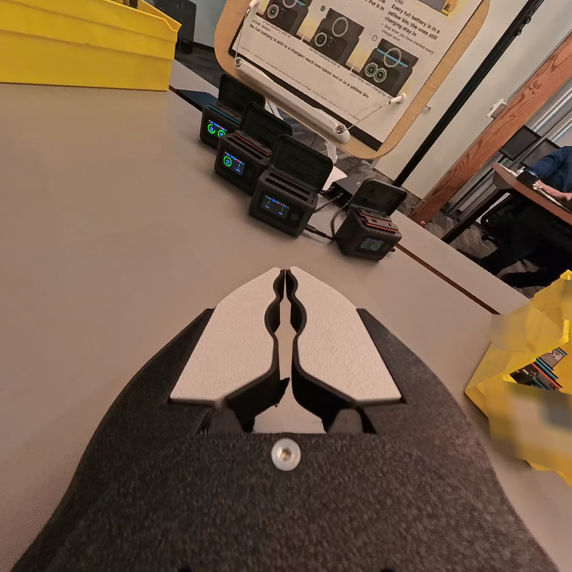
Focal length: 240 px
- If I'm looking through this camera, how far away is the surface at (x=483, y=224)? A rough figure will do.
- 211 centimetres
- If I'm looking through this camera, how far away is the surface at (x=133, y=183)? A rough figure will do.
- 26 centimetres
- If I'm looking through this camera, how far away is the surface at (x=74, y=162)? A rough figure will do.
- 25 centimetres
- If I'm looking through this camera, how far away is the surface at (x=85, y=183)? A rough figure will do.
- 24 centimetres
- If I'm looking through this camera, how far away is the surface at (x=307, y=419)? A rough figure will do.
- 17 centimetres
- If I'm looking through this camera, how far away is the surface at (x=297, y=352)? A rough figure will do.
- 8 centimetres
